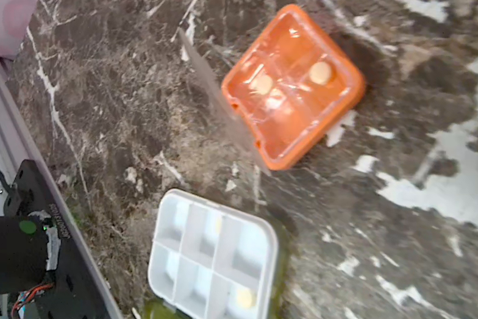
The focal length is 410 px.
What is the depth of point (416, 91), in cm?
19.5
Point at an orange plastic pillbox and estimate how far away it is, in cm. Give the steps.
Location: (293, 84)
Edge pixels: (248, 125), (333, 42)
Span in the image = √((333 − 248)² + (125 − 42)²) = 119 px
True span ≈ 6.3 cm
Distance = focal length × true span / span in the image = 410 × 6.3 / 119 = 21.7 cm
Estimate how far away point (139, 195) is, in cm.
32.1
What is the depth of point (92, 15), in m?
0.411
